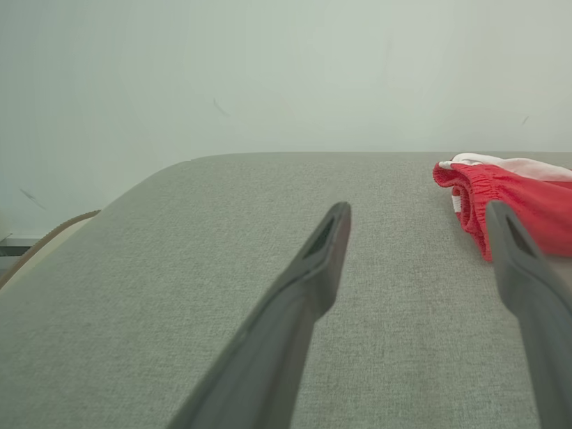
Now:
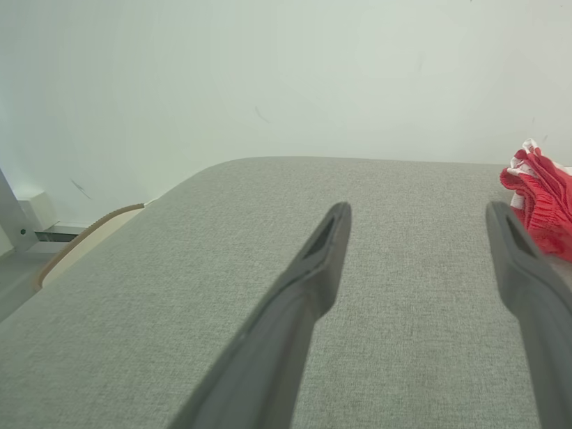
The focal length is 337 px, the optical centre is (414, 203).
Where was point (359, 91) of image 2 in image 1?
[325, 79]
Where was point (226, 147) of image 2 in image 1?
[184, 145]
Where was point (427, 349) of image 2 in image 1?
[401, 372]
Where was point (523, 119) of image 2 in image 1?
[500, 102]
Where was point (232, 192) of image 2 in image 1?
[184, 198]
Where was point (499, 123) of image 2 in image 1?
[475, 108]
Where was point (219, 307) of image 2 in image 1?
[163, 337]
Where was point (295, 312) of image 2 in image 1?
on the gripper
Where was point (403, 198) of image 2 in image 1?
[373, 195]
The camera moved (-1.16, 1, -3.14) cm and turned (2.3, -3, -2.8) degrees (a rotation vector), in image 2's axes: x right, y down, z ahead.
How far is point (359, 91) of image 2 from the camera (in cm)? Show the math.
Match in image 1: (325, 79)
Lens distortion: small
With the camera's turn undone = (325, 79) rotated by (-2.3, 3, 2.8) degrees = (350, 92)
Parallax in x = 350 - 359 = -9 px, too small to triangulate
Depth by eye ≈ 66.0 cm
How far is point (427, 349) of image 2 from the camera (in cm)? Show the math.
Match in image 1: (401, 372)
Lens distortion: small
With the camera's turn undone = (401, 372) rotated by (-2.3, 3, 2.8) degrees = (410, 389)
Parallax in y = 389 - 349 = 40 px
Pixels from centre = 389 - 203 = 186 px
Depth = (focal length * move down - pixels from centre * move ahead) / parallax = (337 * 1 - 186 * (-3.14)) / 40 = (337 - (-584.04)) / 40 = 921.04 / 40 = 23.0 cm
